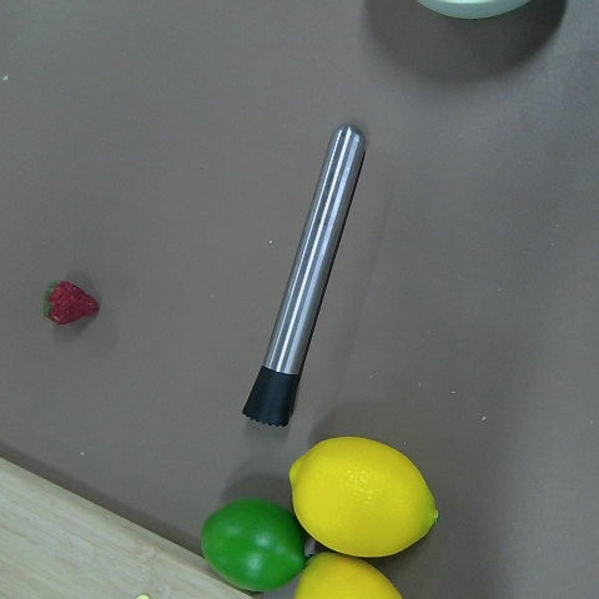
(1) Filling the blank in 'the strawberry at x=69, y=303 is to the ___ of the steel muddler', which word makes it false, left or right?
Solution: right
(2) If the arm on the image's right takes whichever of the two is further right, which does it take, the strawberry at x=69, y=303 or the steel muddler?
Solution: the steel muddler
